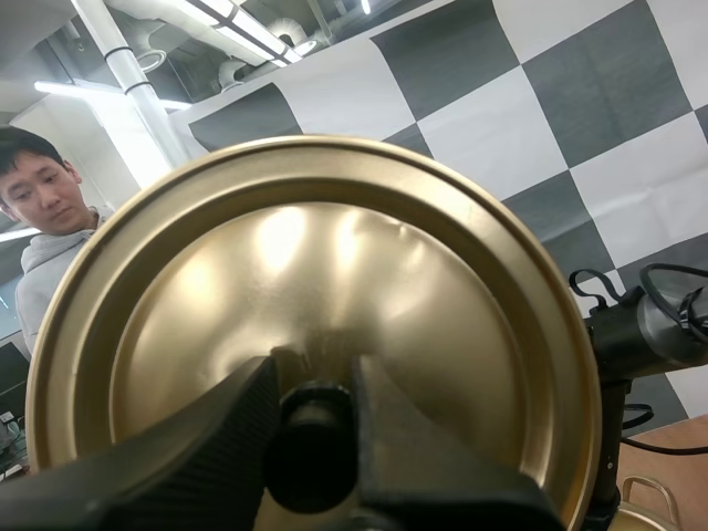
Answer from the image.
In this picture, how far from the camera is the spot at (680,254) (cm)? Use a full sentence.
The spot at (680,254) has a depth from the camera of 57.9 centimetres.
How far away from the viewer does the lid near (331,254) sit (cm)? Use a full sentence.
Relative to the camera, the lid near (331,254) sits at a depth of 14.6 centimetres.
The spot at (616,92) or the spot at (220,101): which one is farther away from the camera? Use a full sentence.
Depth comparison of the spot at (616,92) and the spot at (220,101): the farther is the spot at (220,101).
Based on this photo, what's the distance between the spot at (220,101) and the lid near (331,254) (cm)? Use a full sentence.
The actual distance between the spot at (220,101) and the lid near (331,254) is close to 60.8 centimetres.
